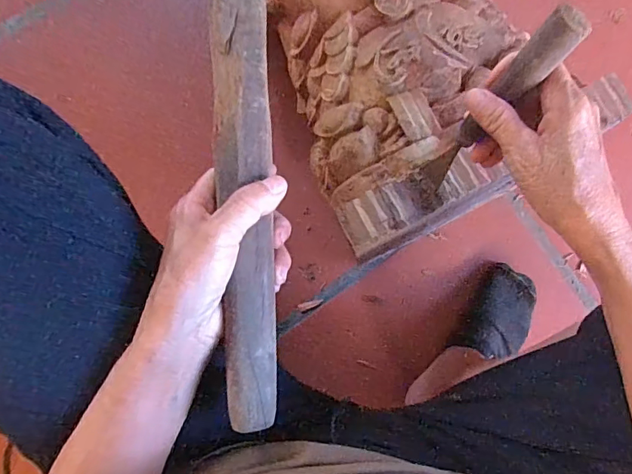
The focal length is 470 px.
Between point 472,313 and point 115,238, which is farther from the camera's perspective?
point 472,313

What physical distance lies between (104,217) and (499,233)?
1.598ft

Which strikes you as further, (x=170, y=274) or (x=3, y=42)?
(x=3, y=42)

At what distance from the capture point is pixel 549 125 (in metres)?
0.274

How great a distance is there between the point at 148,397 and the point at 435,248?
1.327 ft

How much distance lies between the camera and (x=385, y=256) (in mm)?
616

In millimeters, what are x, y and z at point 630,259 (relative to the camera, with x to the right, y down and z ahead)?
(194, 14, 258)

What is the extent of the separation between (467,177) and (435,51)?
0.122 meters

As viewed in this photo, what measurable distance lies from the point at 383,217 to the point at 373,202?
0.016 meters

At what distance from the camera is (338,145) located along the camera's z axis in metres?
0.448

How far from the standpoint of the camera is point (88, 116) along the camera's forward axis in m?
0.758

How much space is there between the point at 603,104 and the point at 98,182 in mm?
422

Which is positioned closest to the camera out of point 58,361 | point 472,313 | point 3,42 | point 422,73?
point 58,361

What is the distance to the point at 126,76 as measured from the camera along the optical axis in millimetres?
767

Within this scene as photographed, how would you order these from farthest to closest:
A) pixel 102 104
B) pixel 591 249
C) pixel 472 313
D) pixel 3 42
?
1. pixel 102 104
2. pixel 3 42
3. pixel 472 313
4. pixel 591 249

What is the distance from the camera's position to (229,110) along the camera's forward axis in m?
0.343

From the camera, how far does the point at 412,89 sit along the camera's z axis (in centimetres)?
42.5

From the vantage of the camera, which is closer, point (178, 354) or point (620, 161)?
point (178, 354)

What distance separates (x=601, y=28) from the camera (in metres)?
0.621

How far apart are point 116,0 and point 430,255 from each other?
563mm

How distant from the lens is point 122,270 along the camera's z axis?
0.395 metres

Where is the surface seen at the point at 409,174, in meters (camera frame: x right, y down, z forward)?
(0.085, -0.056, 0.410)

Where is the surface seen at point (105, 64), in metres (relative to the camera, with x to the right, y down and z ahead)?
(-0.293, -0.246, 0.748)
